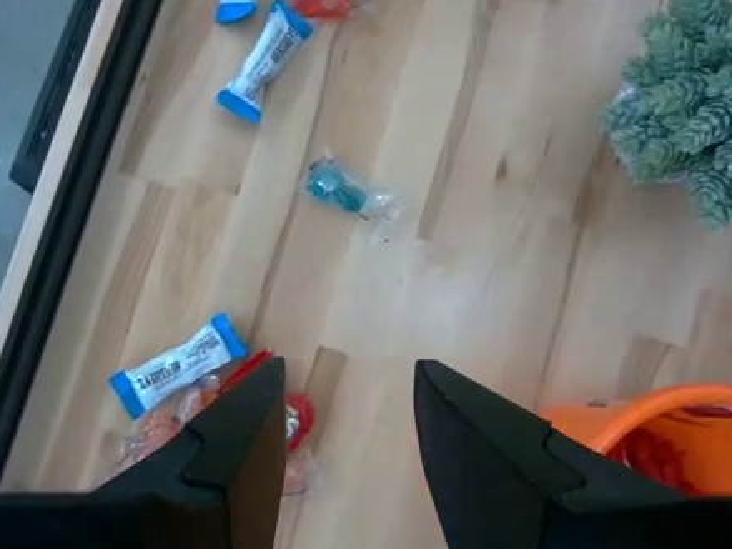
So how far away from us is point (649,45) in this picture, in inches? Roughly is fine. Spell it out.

fourteen inches

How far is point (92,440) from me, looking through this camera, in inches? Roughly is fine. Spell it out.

fourteen inches

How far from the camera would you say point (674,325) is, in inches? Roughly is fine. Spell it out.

seventeen inches

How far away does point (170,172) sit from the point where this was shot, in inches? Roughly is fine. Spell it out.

fifteen inches

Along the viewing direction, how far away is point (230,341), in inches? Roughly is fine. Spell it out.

fourteen inches

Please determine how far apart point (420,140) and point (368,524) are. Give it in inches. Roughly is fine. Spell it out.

eleven inches

